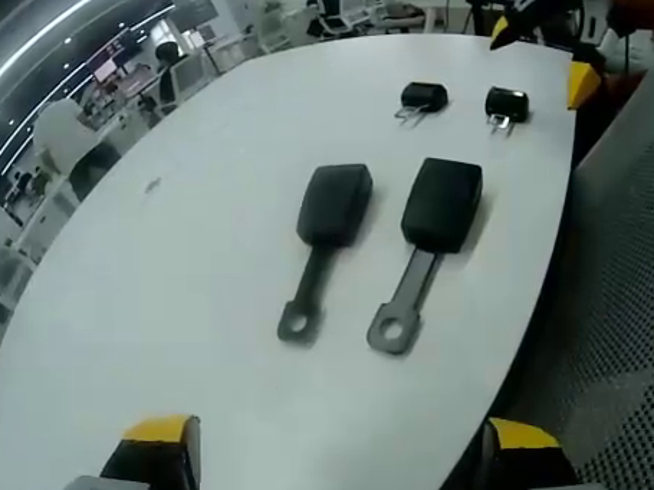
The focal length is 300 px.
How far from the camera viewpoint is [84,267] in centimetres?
39.0

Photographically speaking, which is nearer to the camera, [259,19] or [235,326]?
[235,326]

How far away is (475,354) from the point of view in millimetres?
157

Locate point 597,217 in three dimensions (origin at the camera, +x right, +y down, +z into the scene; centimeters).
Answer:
(21.6, -2.9, 17.5)

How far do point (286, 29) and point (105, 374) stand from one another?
3340 mm

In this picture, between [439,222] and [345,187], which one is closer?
[439,222]

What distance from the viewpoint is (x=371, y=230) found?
0.24m

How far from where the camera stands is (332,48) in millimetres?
683

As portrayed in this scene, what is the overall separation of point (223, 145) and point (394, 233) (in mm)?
340

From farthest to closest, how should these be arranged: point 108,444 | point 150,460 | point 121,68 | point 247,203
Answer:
point 121,68, point 247,203, point 108,444, point 150,460

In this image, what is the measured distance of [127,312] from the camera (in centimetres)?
28.0

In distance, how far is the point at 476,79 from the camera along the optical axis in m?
0.37

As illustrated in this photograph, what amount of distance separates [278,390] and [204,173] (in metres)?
0.34

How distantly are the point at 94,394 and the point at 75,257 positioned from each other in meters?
0.34

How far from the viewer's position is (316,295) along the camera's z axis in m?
0.22

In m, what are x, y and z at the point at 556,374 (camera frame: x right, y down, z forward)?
(0.140, 0.075, 0.135)

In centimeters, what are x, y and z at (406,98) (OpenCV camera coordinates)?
(9.6, -18.5, 34.3)

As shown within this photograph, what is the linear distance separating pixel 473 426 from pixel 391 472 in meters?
0.05

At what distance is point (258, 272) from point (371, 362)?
4.93 inches

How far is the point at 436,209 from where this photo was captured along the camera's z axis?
0.20m

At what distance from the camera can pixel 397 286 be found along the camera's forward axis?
0.20m

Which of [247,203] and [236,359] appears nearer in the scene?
[236,359]

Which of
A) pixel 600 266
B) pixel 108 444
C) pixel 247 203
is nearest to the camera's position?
pixel 600 266
